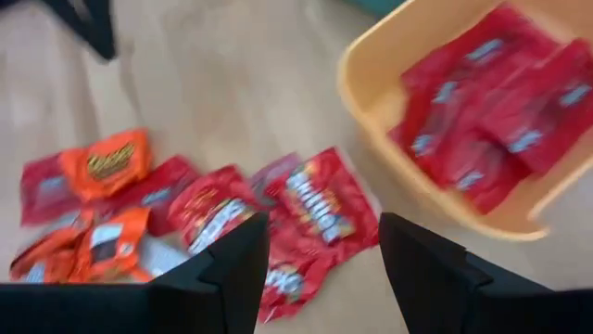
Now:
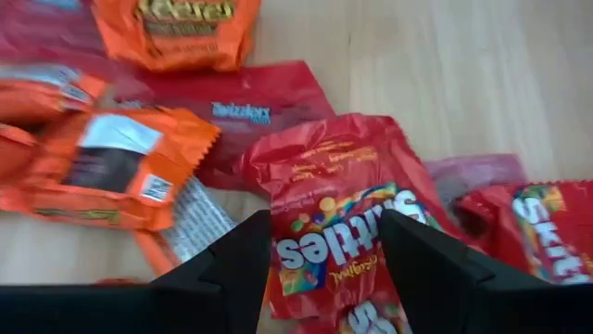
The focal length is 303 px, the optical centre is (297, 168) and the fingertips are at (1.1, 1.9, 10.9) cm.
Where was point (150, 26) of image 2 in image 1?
[98, 176]
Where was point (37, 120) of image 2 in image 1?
[70, 244]
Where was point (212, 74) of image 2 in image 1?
[138, 182]
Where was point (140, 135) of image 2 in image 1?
[114, 229]
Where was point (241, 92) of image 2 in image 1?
[154, 185]
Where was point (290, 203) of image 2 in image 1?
[187, 229]
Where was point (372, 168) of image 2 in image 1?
[215, 197]
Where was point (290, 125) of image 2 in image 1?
[180, 191]
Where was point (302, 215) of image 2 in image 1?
[192, 232]
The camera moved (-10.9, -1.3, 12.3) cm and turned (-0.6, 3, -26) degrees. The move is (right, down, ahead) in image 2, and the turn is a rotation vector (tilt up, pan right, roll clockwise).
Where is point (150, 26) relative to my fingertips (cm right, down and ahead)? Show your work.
Same point in image 1: (98, 176)
Lens distortion: small
With the camera's turn undone = (98, 176) rotated by (0.6, -3, 26) degrees = (93, 78)
Disparity in x = 93 - 150 = -57 px
Pixels from centre = 93 - 297 = -204 px
Depth = (focal length * move right - pixels from centre * move ahead) / disparity = (303 * (-10.9) - (-204) * 12.3) / (-57) = (-3302.7 - (-2509.2)) / (-57) = -793.5 / (-57) = 13.9 cm
Right of the camera = (x - centre x) * depth / focal length = (150 - 297) * 13.9 / 303 = -6.7 cm
Down from the camera = (y - centre y) * depth / focal length = (26 - 168) * 13.9 / 303 = -6.5 cm
From the fingertips = (right, down, depth) - fingertips = (-6.7, -6.5, 13.9) - (1.1, 1.9, 10.9) = (-7.8, -8.4, 3.0) cm
Between the fingers? no
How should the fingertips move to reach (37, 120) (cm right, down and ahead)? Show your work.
Same point in image 1: (70, 244)
Lens distortion: small
With the camera's turn undone = (70, 244) rotated by (0.6, -3, 26) degrees = (34, 129)
Disparity in y = 129 - 120 = 9 px, too small to triangulate
Depth by eye ≈ 12.2 cm
Right of the camera = (x - centre x) * depth / focal length = (37 - 297) * 12.2 / 303 = -10.5 cm
Down from the camera = (y - centre y) * depth / focal length = (120 - 168) * 12.2 / 303 = -1.9 cm
From the fingertips = (right, down, depth) - fingertips = (-10.5, -1.9, 12.2) - (1.1, 1.9, 10.9) = (-11.6, -3.8, 1.3) cm
Between the fingers? no
